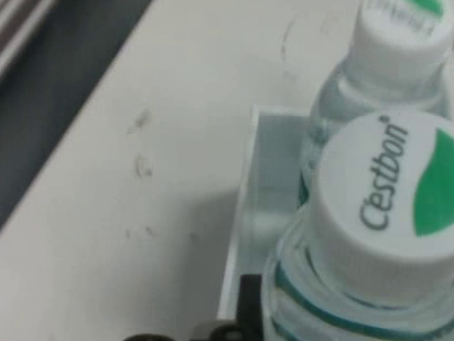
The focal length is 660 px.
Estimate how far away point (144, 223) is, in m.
0.40
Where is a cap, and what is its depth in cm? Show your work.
Location: (406, 23)
Edge pixels: (356, 20), (453, 39)
Size in pixels = sqrt((453 - 356)^2 + (39 - 20)^2) = 99 px
True size: about 3.2 cm
Depth = focal length * true size / size in pixels = 660 * 3.2 / 99 = 21.3 cm
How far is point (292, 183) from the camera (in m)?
0.39
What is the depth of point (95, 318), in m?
0.37
